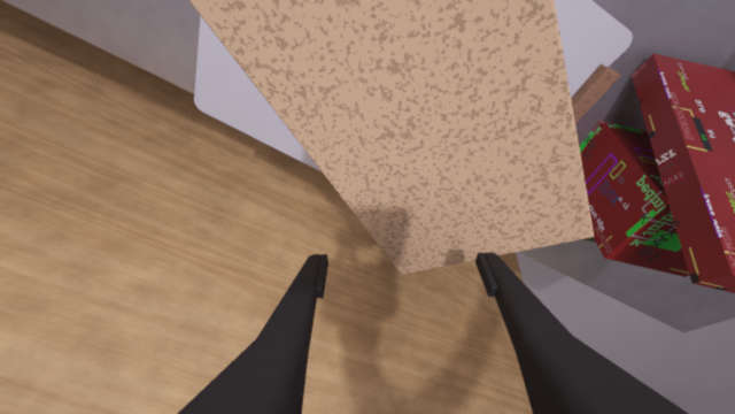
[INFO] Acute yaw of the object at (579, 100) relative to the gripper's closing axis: 69 degrees
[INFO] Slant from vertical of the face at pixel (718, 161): 19 degrees
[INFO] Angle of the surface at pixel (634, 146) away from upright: 0 degrees
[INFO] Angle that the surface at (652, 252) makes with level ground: 0 degrees
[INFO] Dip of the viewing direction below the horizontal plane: 46 degrees
